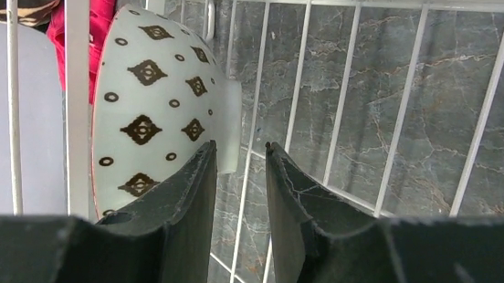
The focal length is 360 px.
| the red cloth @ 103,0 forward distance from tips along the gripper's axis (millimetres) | 273 |
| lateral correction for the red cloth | left |
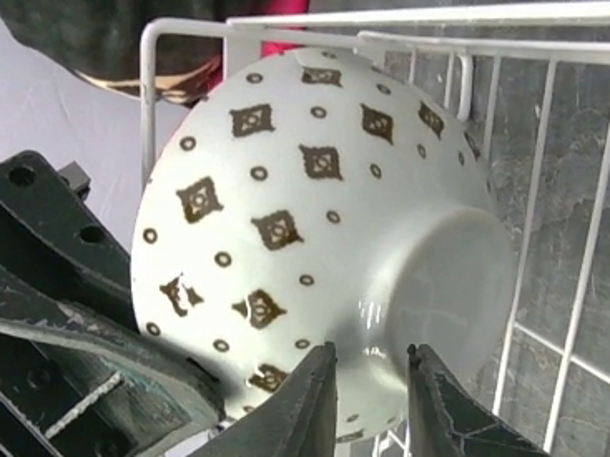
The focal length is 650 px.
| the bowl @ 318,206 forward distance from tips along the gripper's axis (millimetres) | 22 |
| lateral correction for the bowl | left |
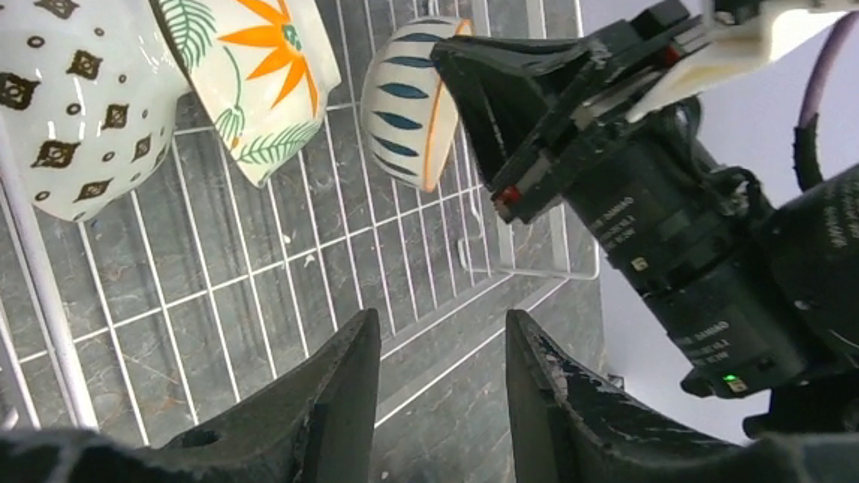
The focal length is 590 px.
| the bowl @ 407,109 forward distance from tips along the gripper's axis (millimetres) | 189 |
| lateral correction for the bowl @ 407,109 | left |
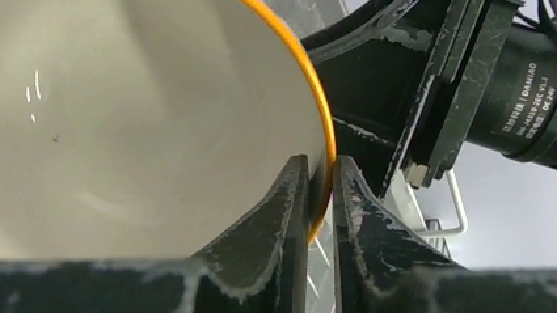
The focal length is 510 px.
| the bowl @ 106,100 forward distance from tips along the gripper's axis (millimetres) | 22 |
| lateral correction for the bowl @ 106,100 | left |
